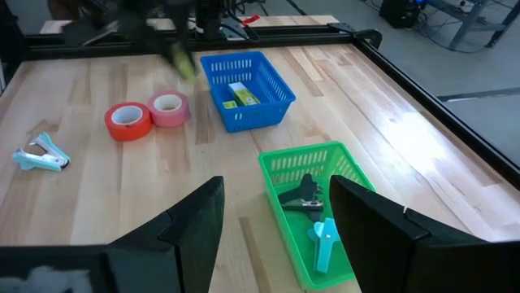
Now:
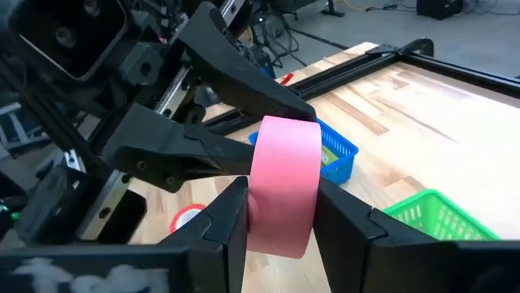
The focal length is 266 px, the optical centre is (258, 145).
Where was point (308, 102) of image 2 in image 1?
[263, 49]
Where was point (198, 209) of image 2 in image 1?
[131, 110]
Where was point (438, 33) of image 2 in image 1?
[388, 39]
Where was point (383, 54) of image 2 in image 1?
[340, 31]
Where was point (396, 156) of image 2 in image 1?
[322, 117]
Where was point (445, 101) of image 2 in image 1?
[372, 87]
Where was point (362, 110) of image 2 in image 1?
[308, 72]
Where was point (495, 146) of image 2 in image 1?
[391, 130]
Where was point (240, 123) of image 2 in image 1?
[193, 45]
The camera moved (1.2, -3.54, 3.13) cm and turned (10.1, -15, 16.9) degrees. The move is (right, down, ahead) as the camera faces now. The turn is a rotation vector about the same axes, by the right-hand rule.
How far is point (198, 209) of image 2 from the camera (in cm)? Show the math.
Same point in image 1: (131, 110)
Lens distortion: small
With the camera's turn undone = (131, 110) rotated by (-10.1, 15, -16.9) degrees = (210, 183)
Parallax in y = 183 − 209 = -26 px
Pixels from centre = 183 − 145 = 38 px
Depth = (focal length × move down − pixels from centre × move ahead) / parallax = (266 × (-3.54) − 38 × 3.13) / (-26) = (-941.64 − 118.94) / (-26) = -1060.58 / (-26) = 40.8 cm
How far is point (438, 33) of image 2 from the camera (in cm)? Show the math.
Same point in image 1: (388, 39)
Lens distortion: small
With the camera's turn undone = (388, 39) rotated by (-10.1, 15, -16.9) degrees = (438, 32)
Parallax in y = 32 − 33 = -1 px, too small to triangulate
Estimated depth ≈ 265.8 cm
